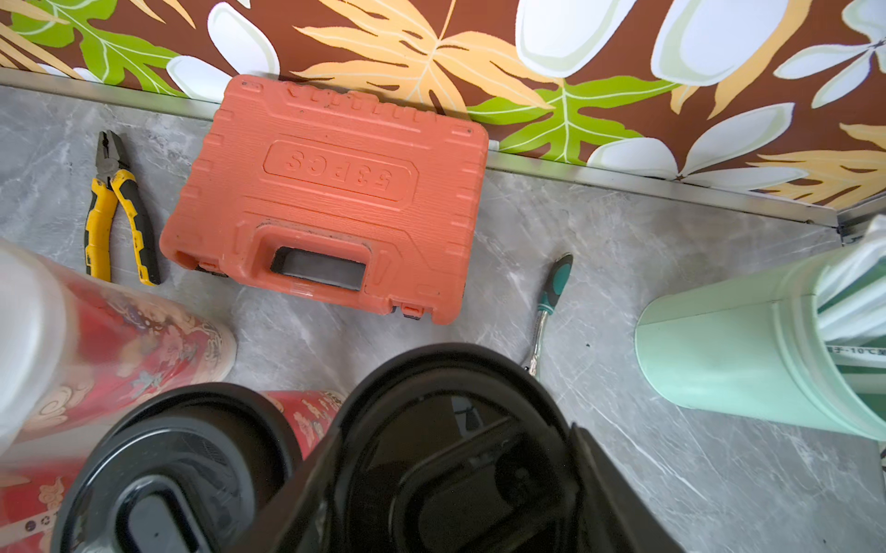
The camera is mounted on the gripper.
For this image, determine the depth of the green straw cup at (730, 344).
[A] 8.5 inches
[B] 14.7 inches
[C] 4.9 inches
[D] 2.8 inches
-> A
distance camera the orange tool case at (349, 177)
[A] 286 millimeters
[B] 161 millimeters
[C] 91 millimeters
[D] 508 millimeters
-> A
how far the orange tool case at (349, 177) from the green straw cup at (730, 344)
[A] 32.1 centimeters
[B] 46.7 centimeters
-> A
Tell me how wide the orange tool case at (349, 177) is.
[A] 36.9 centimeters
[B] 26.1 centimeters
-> B
